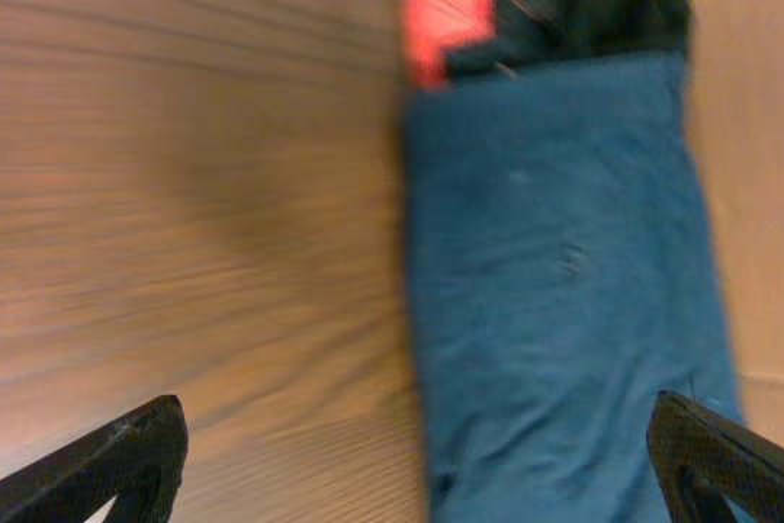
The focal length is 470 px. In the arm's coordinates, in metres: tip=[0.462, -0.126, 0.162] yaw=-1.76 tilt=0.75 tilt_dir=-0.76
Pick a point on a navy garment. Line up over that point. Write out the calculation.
Navy garment: at (564, 288)
Where the gripper would land: (264, 379)
Error right in the picture ~ 0.167 m
Error up in the picture ~ 0.053 m
Picture right, in the arm's axes = (cos(yaw), sin(yaw)) = (cos(-1.76), sin(-1.76)) = (-0.188, -0.982)
Picture up, in the arm's axes = (-sin(yaw), cos(yaw)) = (0.982, -0.188)
Move = error right * picture right + error up * picture up = 0.167 * (-0.188, -0.982) + 0.053 * (0.982, -0.188) = (0.021, -0.174) m
New position = tip + move = (0.462, -0.126) + (0.021, -0.174) = (0.483, -0.300) m
Distance to move = sqrt(0.021**2 + (-0.174)**2) = 0.175 m
Lined up already (within 0.02 m)? 0.175 >= 0.02, so no
